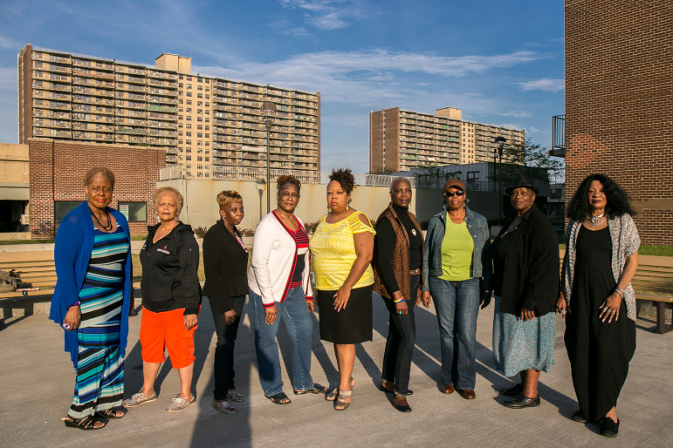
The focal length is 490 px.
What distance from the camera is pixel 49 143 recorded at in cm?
2767

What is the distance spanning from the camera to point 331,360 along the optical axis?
5.52 meters

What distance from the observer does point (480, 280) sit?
4648 mm

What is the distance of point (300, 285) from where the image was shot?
14.1 ft

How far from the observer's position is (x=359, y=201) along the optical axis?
35188mm

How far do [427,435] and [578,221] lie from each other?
2.09 m

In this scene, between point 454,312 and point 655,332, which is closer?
point 454,312

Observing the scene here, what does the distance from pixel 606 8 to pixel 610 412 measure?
45.0 feet

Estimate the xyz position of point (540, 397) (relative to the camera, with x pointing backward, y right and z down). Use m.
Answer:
(-4.39, 1.83, 1.55)

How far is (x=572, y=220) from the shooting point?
4.06 metres

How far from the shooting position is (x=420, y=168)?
182 ft

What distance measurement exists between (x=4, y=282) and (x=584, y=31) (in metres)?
15.3

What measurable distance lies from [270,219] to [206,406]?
1.67 m

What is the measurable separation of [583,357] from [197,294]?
124 inches

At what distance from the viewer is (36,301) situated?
7652 mm

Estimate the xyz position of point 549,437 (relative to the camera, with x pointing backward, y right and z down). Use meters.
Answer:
(-3.53, 1.54, 1.55)

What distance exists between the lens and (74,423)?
3654 millimetres

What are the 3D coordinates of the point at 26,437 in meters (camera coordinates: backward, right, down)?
(-3.51, -2.22, 1.53)

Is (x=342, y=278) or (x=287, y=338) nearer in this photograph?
(x=342, y=278)

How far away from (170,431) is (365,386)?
5.98ft

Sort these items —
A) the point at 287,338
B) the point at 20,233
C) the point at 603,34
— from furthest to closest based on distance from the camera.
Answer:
the point at 20,233 → the point at 603,34 → the point at 287,338

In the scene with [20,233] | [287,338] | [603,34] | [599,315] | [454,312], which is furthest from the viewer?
[20,233]

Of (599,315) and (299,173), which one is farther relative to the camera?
(299,173)
